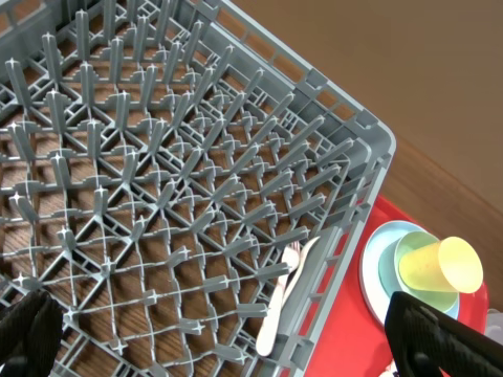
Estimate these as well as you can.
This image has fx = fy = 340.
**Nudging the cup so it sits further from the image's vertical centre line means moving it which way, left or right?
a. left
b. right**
b

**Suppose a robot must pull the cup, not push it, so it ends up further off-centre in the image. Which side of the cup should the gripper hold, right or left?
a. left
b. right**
b

